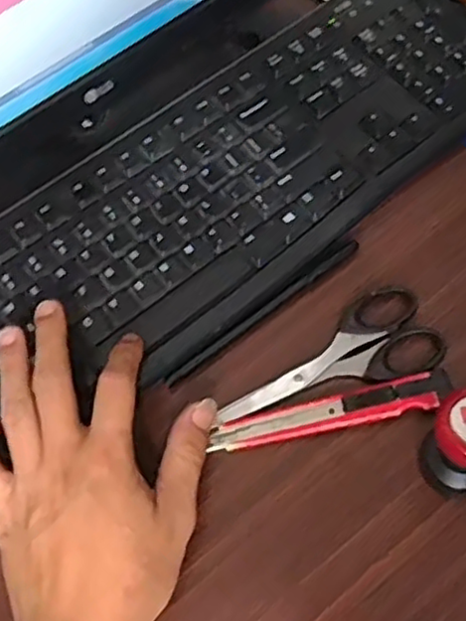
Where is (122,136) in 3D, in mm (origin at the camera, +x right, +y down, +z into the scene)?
(-76, -120, 468)

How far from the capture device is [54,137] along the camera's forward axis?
0.501m

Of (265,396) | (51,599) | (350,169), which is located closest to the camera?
(51,599)

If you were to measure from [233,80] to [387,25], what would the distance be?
12.1 centimetres

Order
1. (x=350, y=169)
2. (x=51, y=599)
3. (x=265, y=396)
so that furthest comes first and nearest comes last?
(x=350, y=169)
(x=265, y=396)
(x=51, y=599)

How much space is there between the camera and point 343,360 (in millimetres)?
408

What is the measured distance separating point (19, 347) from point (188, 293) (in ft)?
0.344

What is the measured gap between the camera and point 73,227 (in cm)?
44.0

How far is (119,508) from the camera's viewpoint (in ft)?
1.127

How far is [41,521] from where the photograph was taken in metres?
0.345

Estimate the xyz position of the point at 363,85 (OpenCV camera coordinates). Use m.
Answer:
(0.091, -0.157, 0.470)

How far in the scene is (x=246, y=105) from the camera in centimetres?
47.2

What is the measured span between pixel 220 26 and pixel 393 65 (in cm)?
15.9

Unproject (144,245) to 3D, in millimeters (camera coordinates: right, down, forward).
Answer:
(-56, -41, 433)

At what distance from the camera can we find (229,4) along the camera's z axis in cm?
54.6

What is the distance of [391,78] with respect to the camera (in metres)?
0.471

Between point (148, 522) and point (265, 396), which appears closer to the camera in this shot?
point (148, 522)

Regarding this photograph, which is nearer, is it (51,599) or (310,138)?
(51,599)

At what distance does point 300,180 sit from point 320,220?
0.099 feet

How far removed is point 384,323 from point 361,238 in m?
0.064

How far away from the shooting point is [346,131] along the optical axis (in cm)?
45.9

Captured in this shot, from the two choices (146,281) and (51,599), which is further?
(146,281)
